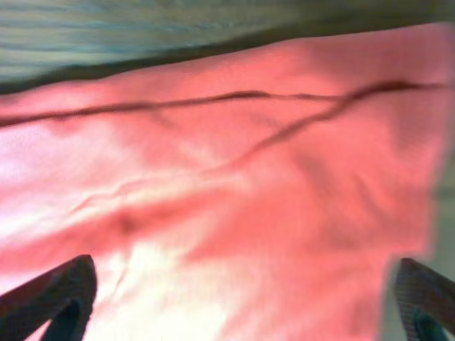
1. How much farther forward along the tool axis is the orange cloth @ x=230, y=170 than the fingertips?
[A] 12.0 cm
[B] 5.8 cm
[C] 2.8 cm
[B] 5.8 cm
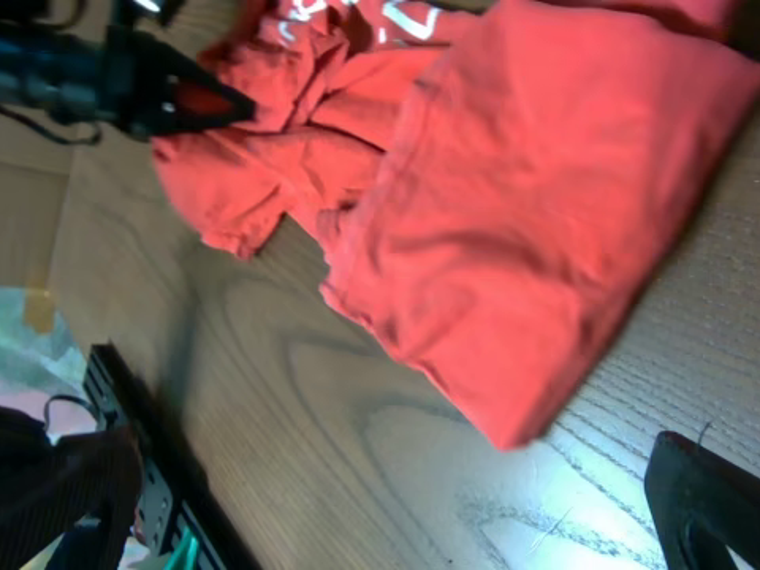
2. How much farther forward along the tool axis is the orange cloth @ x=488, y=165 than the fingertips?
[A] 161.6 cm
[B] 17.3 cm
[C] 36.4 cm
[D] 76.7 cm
[B] 17.3 cm
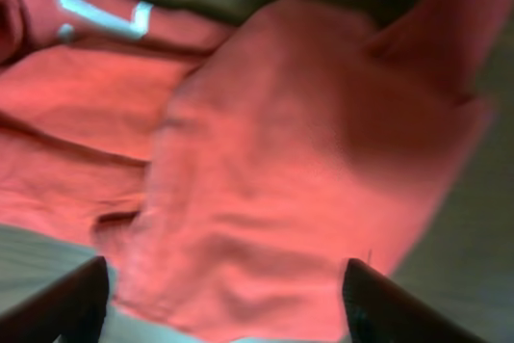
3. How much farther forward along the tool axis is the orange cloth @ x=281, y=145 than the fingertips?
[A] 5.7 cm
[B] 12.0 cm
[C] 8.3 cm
[C] 8.3 cm
